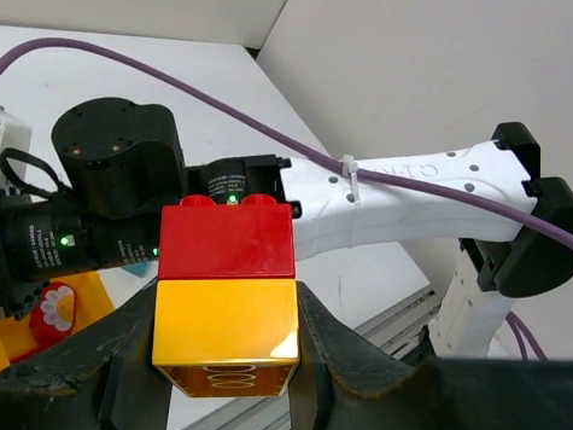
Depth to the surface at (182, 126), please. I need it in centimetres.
about 82.8 cm
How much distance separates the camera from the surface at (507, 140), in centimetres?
about 37.1 cm
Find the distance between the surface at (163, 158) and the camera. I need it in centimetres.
about 27.3 cm
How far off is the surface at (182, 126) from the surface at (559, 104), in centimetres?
about 60.6 cm
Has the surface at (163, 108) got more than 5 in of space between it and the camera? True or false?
true
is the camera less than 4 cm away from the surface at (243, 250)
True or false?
false
